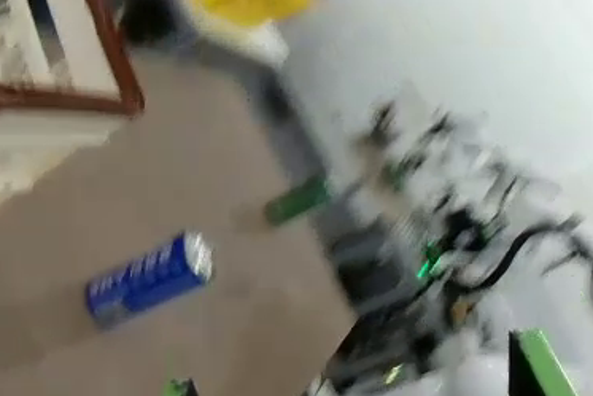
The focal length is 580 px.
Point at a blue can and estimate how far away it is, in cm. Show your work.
Position in the image: (175, 269)
Edge pixels: (138, 258), (160, 302)
Size in pixels = √((160 - 138)² + (302 - 258)²) = 49 px
Physical size ≈ 4.6 cm
Depth = focal length × physical size / size in pixels = 580 × 4.6 / 49 = 54.4 cm
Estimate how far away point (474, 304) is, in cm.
301.2
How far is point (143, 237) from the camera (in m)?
0.67
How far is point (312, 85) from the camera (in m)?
4.80
